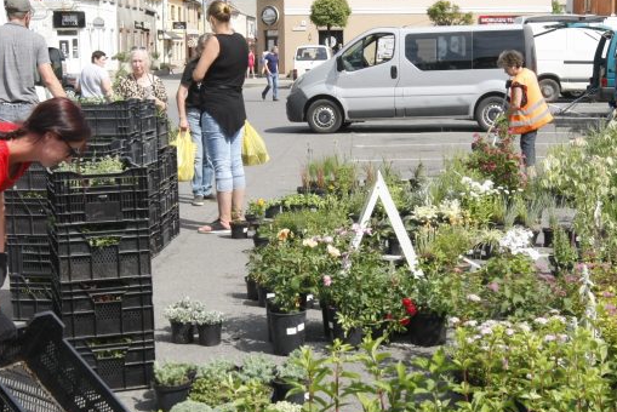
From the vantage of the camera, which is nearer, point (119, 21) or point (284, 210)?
point (284, 210)

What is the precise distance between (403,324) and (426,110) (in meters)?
15.7

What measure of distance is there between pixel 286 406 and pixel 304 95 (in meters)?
18.0

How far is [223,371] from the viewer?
206 inches

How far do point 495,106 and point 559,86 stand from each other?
10007 millimetres

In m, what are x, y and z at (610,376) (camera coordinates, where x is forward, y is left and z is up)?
(4.40, -1.30, -0.73)

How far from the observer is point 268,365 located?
209 inches

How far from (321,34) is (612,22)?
26.1 meters

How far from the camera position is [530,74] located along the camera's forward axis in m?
11.8

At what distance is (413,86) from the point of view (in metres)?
21.8

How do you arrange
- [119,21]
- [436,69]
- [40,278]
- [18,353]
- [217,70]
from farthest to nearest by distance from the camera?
[119,21]
[436,69]
[217,70]
[40,278]
[18,353]

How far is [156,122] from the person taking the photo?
1040 cm

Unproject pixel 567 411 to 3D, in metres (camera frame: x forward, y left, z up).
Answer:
(3.64, -0.92, -0.73)

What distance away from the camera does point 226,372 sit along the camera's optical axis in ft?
17.2

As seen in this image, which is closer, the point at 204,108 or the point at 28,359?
the point at 28,359

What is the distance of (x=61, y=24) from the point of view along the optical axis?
14749 mm

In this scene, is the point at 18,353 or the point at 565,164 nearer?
the point at 18,353

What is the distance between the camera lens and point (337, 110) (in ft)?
73.3

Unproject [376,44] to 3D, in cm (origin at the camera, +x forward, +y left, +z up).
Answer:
(2193, -144, 341)

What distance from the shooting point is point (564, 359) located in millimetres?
4332

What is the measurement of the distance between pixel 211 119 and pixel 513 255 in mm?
3851

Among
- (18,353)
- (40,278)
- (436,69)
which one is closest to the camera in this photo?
(18,353)

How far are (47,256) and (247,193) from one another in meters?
6.28
